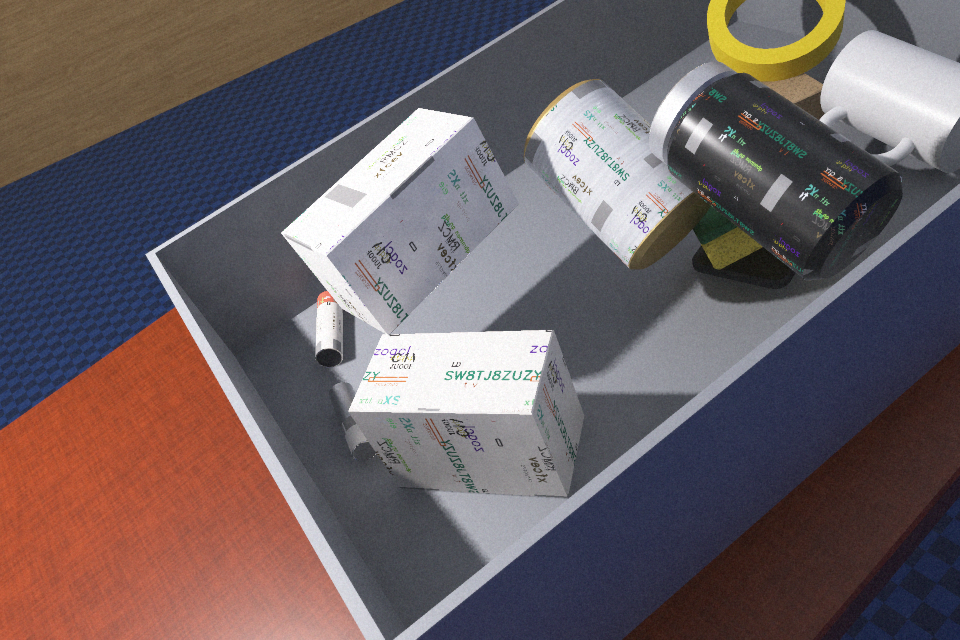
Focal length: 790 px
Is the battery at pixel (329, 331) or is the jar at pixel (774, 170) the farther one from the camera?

The battery is farther.

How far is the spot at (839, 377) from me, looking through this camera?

About 15.6 inches from the camera.

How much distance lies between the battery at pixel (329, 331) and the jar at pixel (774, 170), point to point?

It comes to 13.9 inches.

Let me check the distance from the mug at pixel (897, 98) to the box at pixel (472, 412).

Estimated: 14.6 inches.

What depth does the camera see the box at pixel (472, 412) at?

The camera is 16.7 inches from the box at pixel (472, 412).

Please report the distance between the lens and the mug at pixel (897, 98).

That's 21.2 inches.

